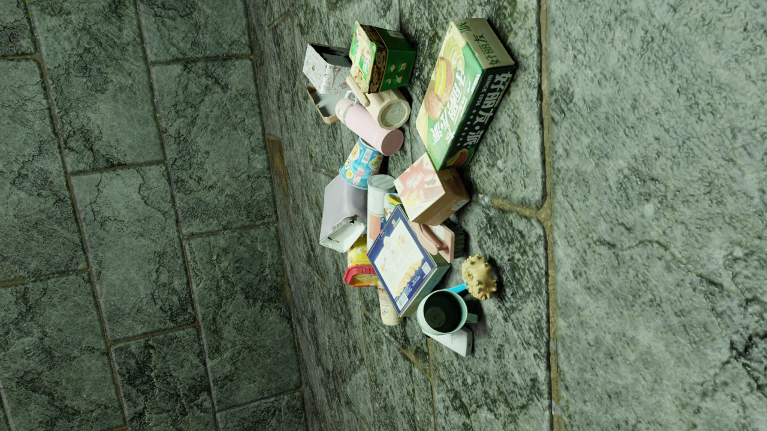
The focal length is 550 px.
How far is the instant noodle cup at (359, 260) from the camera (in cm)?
150.7
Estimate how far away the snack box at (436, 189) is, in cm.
101.2
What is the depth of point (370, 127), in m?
1.238
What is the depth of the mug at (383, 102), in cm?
117.8
